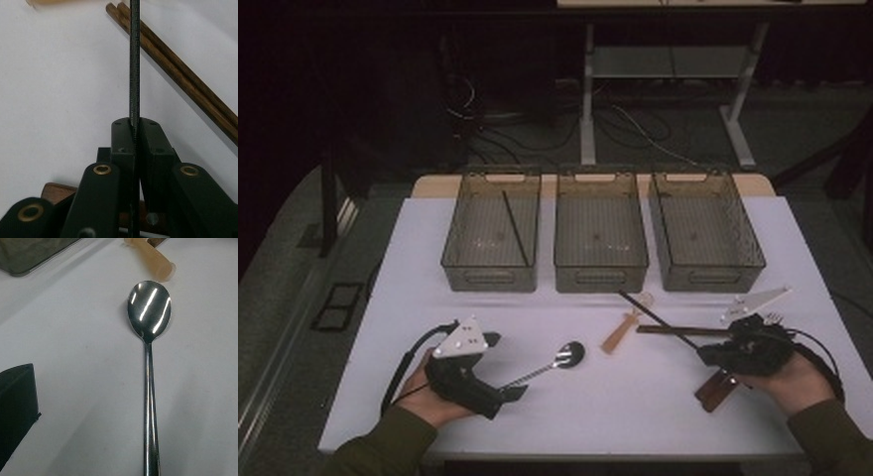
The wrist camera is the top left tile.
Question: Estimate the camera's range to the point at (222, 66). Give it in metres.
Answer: About 0.142 m.

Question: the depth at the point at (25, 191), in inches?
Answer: Maybe 5.0 in.

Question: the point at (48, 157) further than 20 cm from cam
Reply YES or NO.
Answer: NO.

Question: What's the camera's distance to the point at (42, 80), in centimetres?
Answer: About 14.8 cm.

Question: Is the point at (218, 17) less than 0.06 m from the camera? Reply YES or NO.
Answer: NO.

